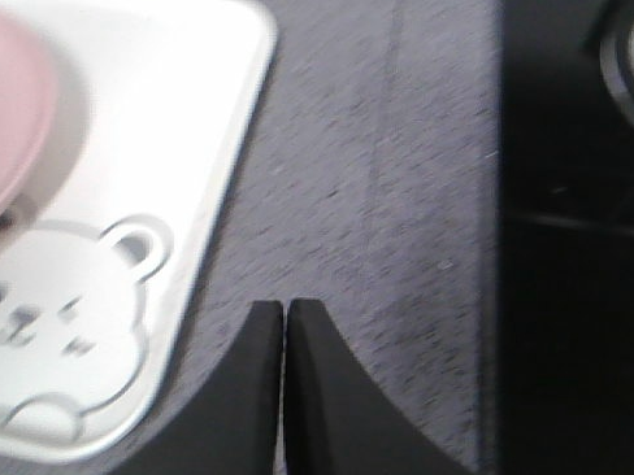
Say how far the surface at (296, 55) is from the surface at (144, 29). Round it.
Answer:
About 0.10 m.
Is distance camera to the surface at (61, 78) smaller than 0.25 m? Return a boolean.
Answer:
False
Give me the depth of the surface at (296, 55). Round it.
Answer:
About 0.38 m.
Need the closer of the surface at (335, 380) and the surface at (144, 29) to the camera.
Answer:
The surface at (335, 380).
Measure the straight-line distance from the surface at (78, 449) to the surface at (596, 364). Round it.
Answer:
About 0.21 m.
Depth reading at the surface at (78, 449)? Round it.
Answer:
About 0.25 m.
Work out how far the surface at (151, 110) is from the camera's viewpoint. Round it.
Answer:
About 0.35 m.
